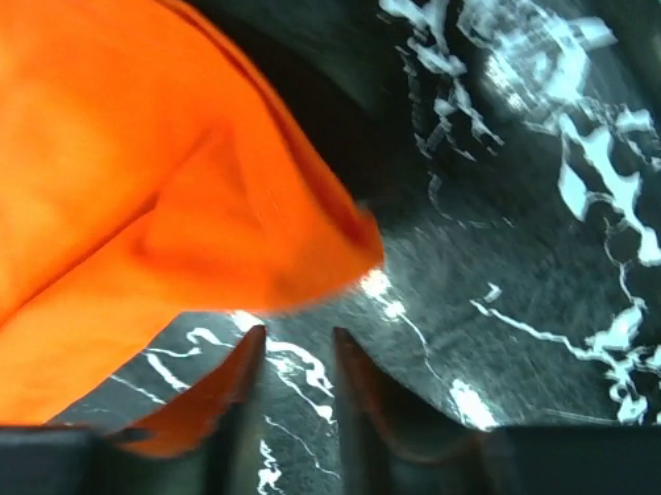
The lateral move that lines the hand up with the orange cloth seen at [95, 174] is 68 mm to the left.
Only counting the approach direction, the orange cloth is forward of the fingertip plane by 56 mm.
